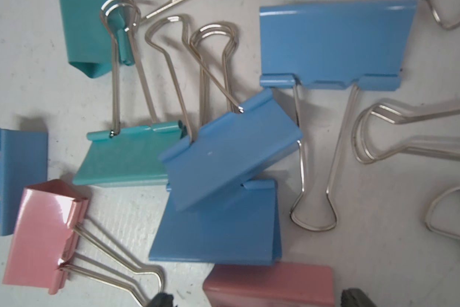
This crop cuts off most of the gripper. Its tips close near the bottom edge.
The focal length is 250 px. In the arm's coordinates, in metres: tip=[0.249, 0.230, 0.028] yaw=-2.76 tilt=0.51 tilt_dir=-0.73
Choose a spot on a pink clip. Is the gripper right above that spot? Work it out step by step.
Pink clip: at (272, 283)
Where the gripper would land: (252, 300)
Error right in the image ~ 0.007 m
Error up in the image ~ 0.007 m
Image right, in the arm's axes = (cos(yaw), sin(yaw)) = (cos(-2.76), sin(-2.76)) = (-0.928, -0.372)
Image up, in the arm's axes = (-sin(yaw), cos(yaw)) = (0.372, -0.928)
Move = error right * image right + error up * image up = 0.007 * (-0.928, -0.372) + 0.007 * (0.372, -0.928) = (-0.004, -0.009) m
Goal = tip + move = (0.249, 0.230) + (-0.004, -0.009) = (0.245, 0.221) m
Distance to move = sqrt((-0.004)**2 + (-0.009)**2) = 0.010 m
Lined up (within 0.02 m)? 0.010 < 0.02, so yes
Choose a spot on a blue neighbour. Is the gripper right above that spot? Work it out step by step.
Blue neighbour: at (215, 229)
Where the gripper would land: (252, 300)
Error right in the image ~ -0.014 m
Error up in the image ~ 0.025 m
Image right, in the arm's axes = (cos(yaw), sin(yaw)) = (cos(-2.76), sin(-2.76)) = (-0.928, -0.372)
Image up, in the arm's axes = (-sin(yaw), cos(yaw)) = (0.372, -0.928)
Move = error right * image right + error up * image up = -0.014 * (-0.928, -0.372) + 0.025 * (0.372, -0.928) = (0.022, -0.018) m
Goal = tip + move = (0.249, 0.230) + (0.022, -0.018) = (0.271, 0.212) m
Distance to move = sqrt(0.022**2 + (-0.018)**2) = 0.028 m
Lined up (within 0.02 m)? 0.028 >= 0.02, so no
